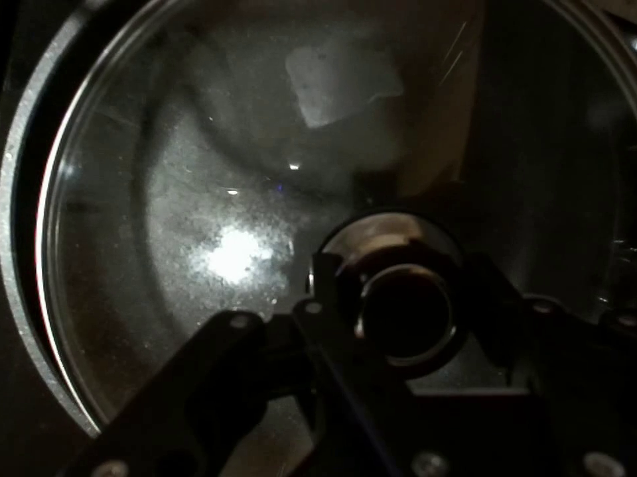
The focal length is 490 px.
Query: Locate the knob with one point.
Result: (407, 315)
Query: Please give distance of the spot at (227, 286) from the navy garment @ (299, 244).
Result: I can't tell, because I don't see any navy garment.
